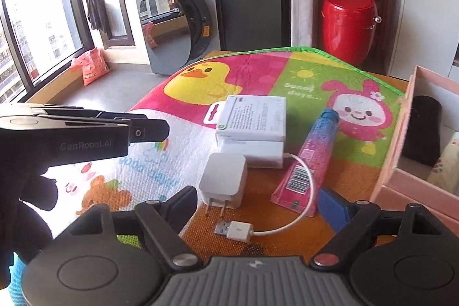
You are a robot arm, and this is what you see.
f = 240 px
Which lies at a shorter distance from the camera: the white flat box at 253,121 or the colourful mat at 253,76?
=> The white flat box is nearer.
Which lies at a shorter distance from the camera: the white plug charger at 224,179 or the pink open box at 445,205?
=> The pink open box is nearer.
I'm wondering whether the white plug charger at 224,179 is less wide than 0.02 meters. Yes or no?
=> no
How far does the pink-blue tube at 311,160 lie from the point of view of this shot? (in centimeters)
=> About 21.3 centimeters from the camera.
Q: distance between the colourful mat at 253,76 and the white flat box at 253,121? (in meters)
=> About 0.137 meters apart.
